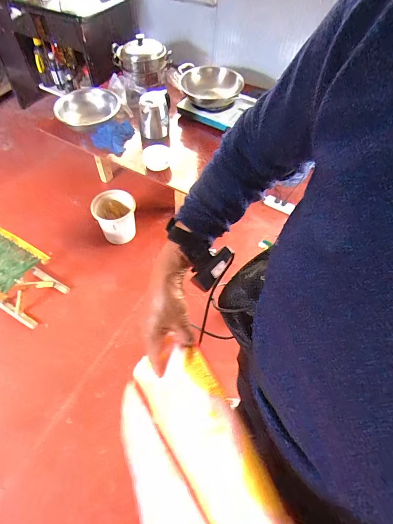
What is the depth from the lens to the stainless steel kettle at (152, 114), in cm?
138.9
